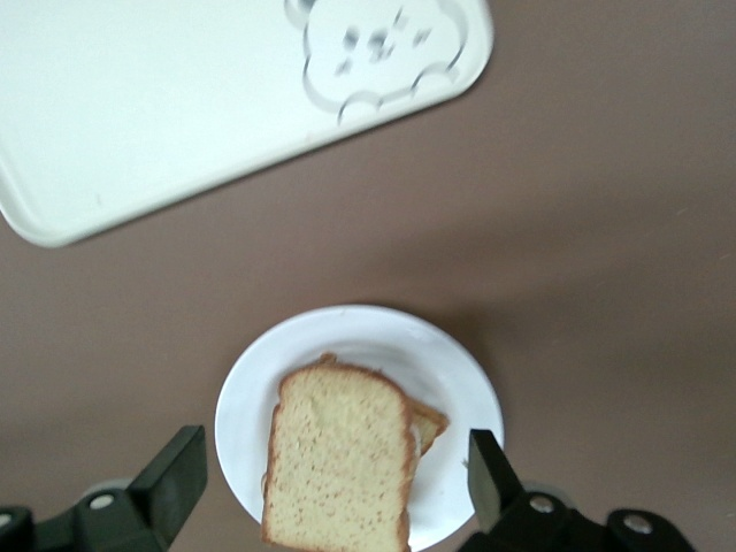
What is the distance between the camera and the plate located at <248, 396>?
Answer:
Estimated at 0.355 metres.
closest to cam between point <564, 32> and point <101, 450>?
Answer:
Point <564, 32> is closer.
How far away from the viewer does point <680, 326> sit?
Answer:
Its depth is about 0.346 metres.
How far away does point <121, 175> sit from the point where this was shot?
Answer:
About 0.338 metres.
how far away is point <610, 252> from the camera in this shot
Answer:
That's 0.336 metres.
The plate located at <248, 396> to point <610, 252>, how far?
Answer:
Approximately 0.302 metres.
